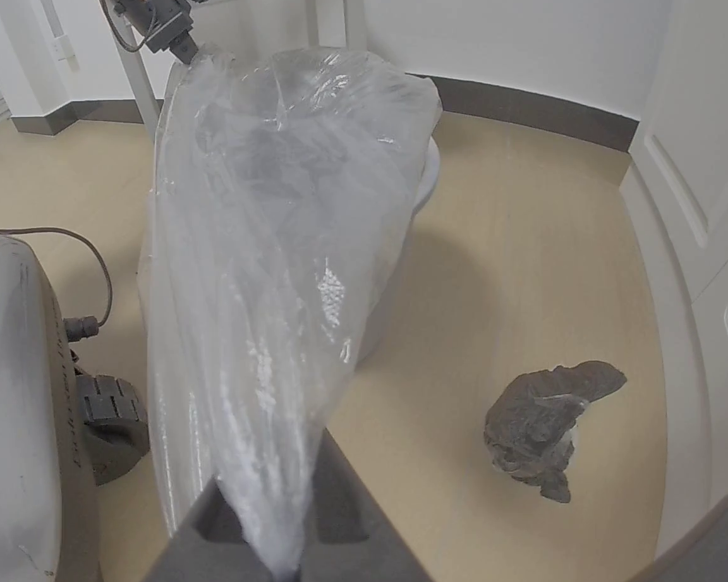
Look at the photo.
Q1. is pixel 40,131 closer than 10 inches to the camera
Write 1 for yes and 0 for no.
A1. 0

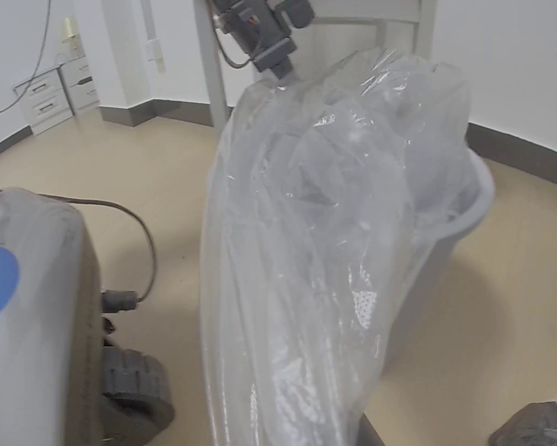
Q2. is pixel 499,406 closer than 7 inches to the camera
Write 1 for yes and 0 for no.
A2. 0

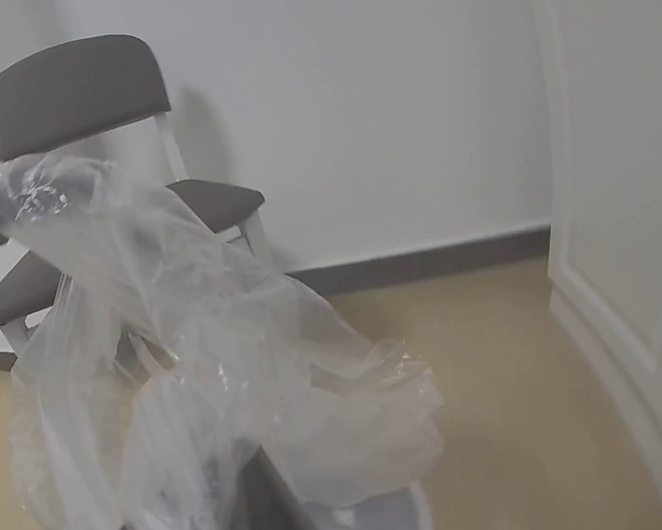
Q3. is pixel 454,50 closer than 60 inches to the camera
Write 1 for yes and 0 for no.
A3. 1

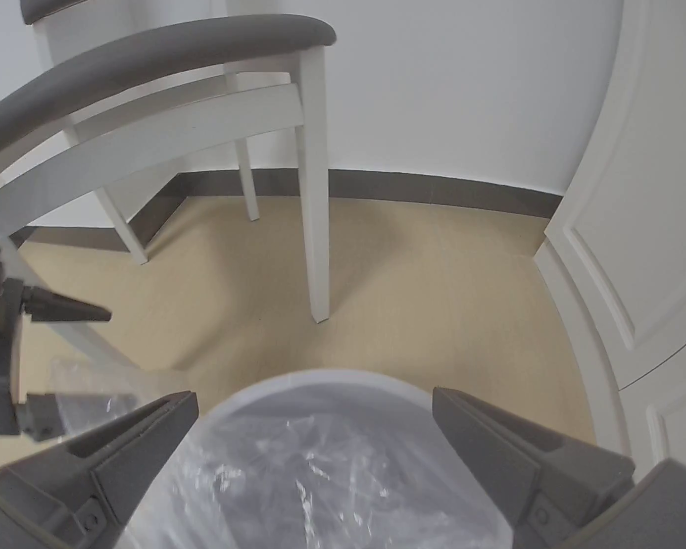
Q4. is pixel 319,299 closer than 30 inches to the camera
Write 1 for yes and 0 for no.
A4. 1

